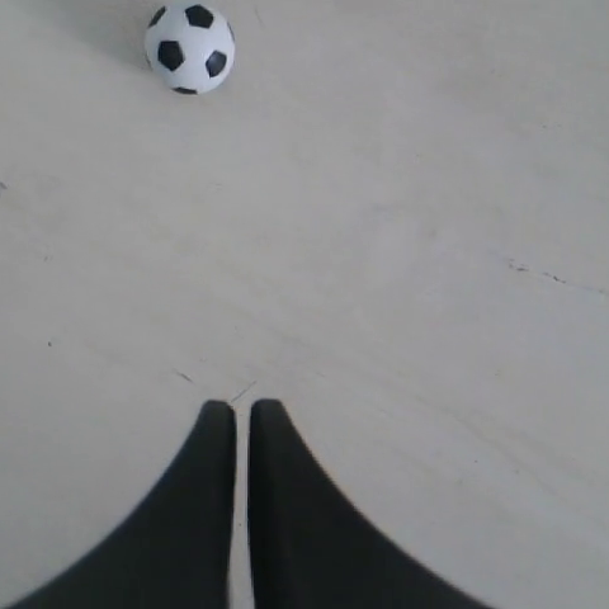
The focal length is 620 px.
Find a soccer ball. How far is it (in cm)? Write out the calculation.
Pixel: (190, 47)
Opposite edges: (144, 47), (235, 47)
Span in the image = 235 - 144 = 91 px
Real span ~ 3.5 cm
Depth = focal length * real span / span in the image = 620 * 3.5 / 91 = 23.8 cm
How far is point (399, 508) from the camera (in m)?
0.267
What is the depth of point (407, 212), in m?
0.267
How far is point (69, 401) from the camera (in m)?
0.268
